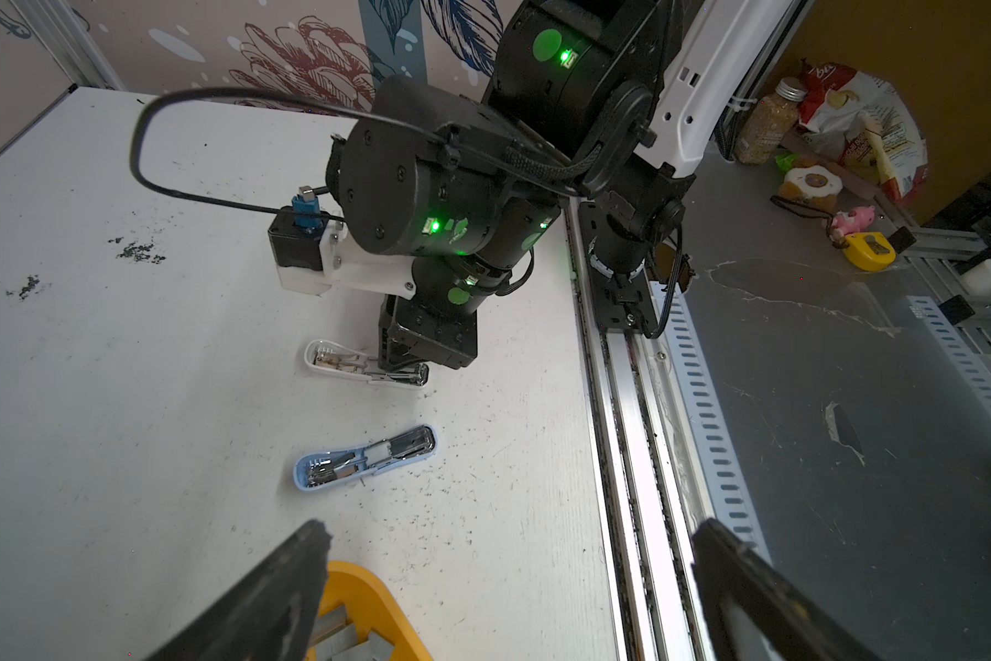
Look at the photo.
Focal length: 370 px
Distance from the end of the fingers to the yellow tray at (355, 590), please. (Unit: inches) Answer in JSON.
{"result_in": 8.3}
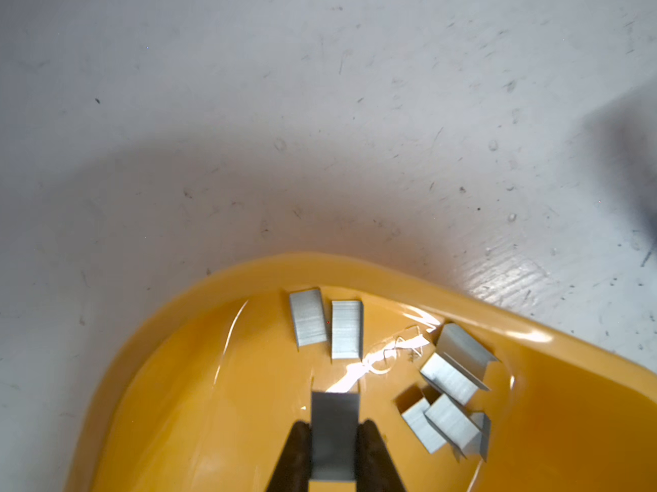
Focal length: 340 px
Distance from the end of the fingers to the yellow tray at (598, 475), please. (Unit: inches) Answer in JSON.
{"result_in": 3.5}
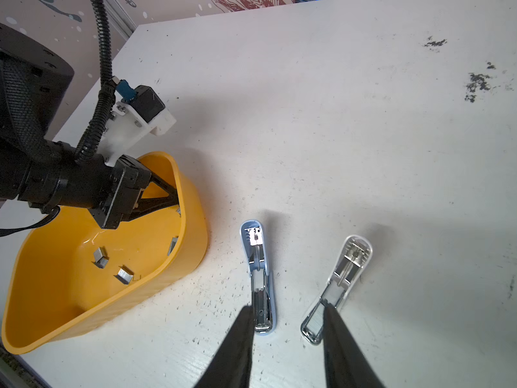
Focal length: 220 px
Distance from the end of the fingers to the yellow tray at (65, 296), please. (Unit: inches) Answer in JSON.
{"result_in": 15.1}
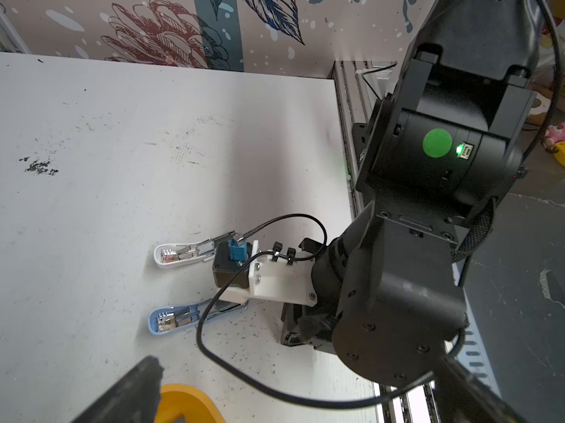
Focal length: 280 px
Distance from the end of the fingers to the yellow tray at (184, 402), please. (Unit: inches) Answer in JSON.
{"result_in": 8.8}
